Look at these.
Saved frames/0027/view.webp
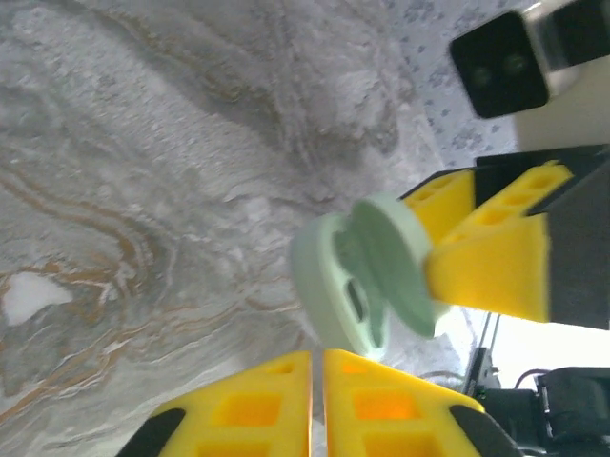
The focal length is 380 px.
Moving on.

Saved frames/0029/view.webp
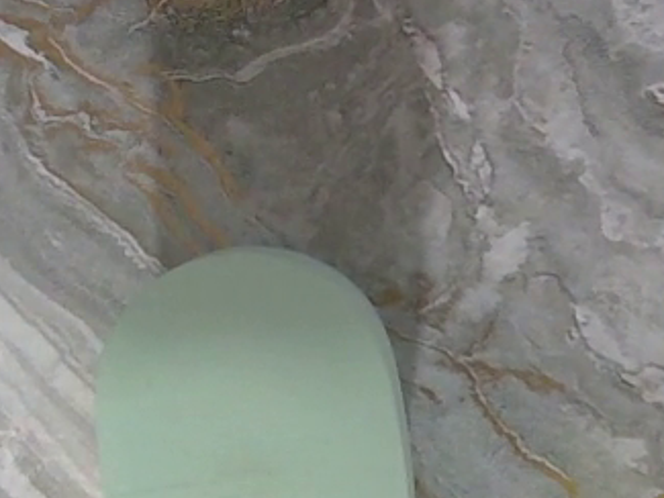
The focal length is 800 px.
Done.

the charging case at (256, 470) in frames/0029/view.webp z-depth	10.0 cm.
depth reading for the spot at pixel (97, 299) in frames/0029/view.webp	13.0 cm.
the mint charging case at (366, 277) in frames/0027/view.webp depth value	13.6 cm.
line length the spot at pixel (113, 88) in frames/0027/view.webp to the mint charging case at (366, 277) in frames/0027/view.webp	15.8 cm.
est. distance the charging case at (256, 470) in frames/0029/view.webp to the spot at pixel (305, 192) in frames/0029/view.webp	4.5 cm.
